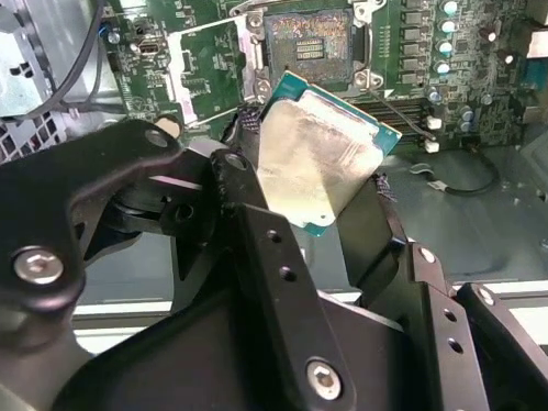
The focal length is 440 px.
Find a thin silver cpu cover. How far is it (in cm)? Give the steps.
Location: (321, 146)
Opposite edges: (261, 129), (360, 186)
Size in the image = √((360 - 261)² + (186 - 129)²) = 114 px
True size ≈ 4.0 cm
Distance from the camera = focal length × true size / size in the image = 440 × 4.0 / 114 = 15.4 cm
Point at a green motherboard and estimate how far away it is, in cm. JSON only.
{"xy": [406, 18], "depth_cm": 28.4}
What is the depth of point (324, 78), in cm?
31.1
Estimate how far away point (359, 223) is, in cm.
14.4
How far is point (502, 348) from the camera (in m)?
0.098
